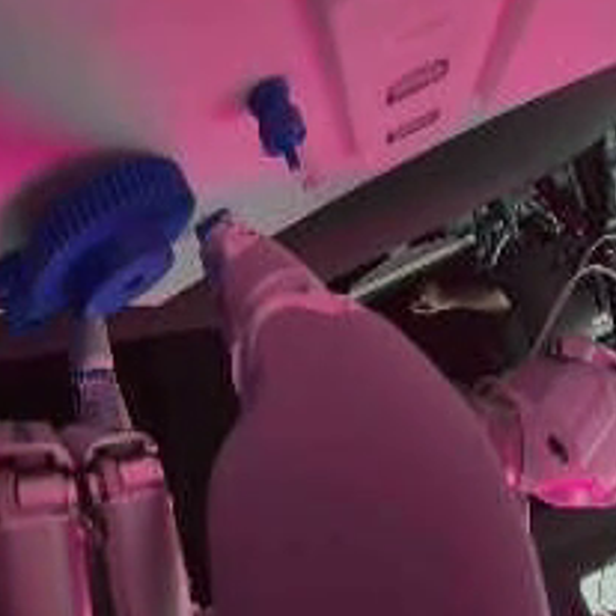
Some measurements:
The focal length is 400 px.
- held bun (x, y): no held bun in this image
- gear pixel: (x=93, y=245)
